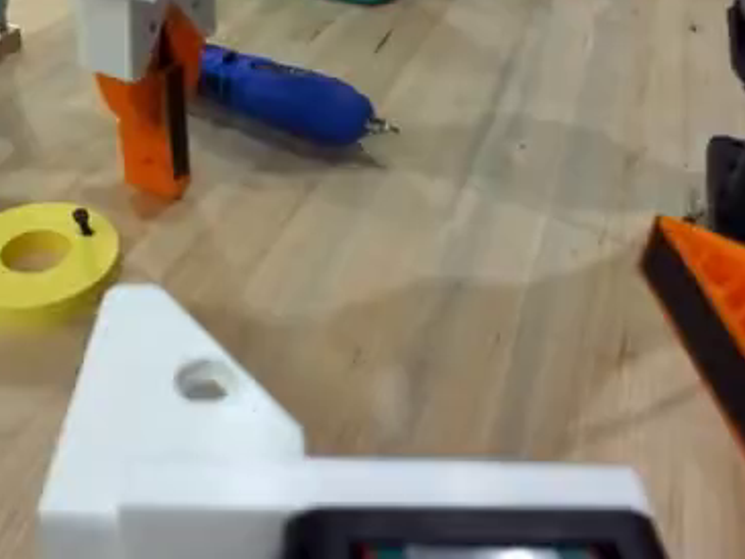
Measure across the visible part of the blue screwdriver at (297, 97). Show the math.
Actual span ≈ 4.6 cm
Opposite edges: (287, 131), (307, 69)
Apparent span = sqrt((307 - 287)^2 + (131 - 69)^2) = 65 px
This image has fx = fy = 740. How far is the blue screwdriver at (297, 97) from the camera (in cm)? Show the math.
Depth = focal length * actual span / apparent span = 740 * 4.6 / 65 = 52.4 cm
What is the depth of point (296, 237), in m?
0.45
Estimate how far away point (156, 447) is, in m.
0.12
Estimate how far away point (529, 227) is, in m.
0.47
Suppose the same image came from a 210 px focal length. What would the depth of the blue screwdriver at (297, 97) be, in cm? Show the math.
Depth = focal length * actual span / apparent span = 210 * 4.6 / 65 = 14.9 cm
